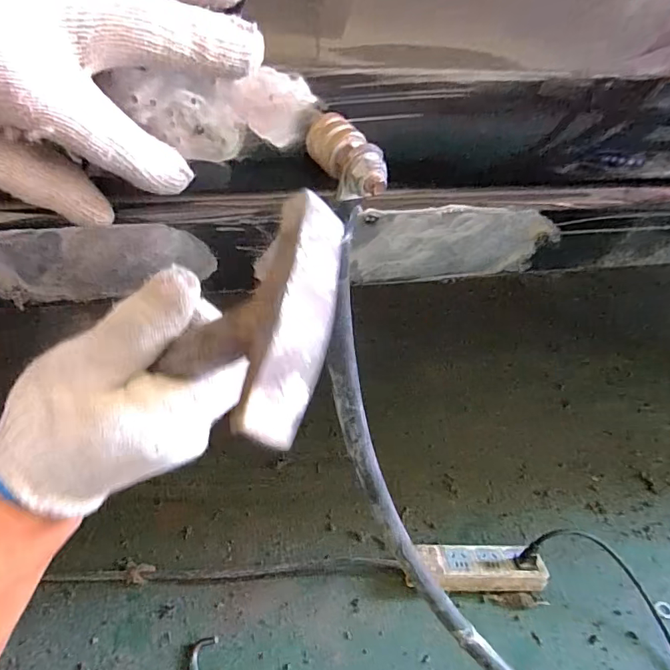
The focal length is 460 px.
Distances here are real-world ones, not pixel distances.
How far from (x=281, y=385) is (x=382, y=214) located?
18.2cm

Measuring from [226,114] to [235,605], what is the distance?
543 mm

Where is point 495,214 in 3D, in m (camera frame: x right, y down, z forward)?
(0.101, -0.074, 0.317)

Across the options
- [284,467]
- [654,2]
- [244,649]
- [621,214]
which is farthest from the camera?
[284,467]

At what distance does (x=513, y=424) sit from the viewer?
2.865 ft

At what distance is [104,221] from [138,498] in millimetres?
542

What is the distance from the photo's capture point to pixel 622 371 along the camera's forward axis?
103.7cm

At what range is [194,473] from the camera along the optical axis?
708 millimetres

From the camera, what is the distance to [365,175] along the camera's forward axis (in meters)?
0.227

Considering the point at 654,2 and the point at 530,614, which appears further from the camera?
the point at 530,614

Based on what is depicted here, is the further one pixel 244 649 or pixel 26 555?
pixel 244 649

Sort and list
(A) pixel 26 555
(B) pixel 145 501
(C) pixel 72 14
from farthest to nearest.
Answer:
1. (B) pixel 145 501
2. (A) pixel 26 555
3. (C) pixel 72 14

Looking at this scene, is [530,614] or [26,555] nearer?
[26,555]

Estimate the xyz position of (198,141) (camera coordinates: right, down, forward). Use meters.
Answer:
(-0.072, -0.098, 0.253)

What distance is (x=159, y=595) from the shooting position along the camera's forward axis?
53.7 cm

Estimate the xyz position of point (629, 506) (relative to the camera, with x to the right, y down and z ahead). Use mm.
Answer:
(461, 276, 730)

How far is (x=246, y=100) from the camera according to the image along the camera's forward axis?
0.246 metres

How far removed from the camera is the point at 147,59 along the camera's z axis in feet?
0.680

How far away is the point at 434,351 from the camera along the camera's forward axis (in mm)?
1074

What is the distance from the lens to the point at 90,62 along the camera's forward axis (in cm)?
19.7

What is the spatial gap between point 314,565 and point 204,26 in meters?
0.580

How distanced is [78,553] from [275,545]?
0.265 m

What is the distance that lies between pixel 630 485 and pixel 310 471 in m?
0.529
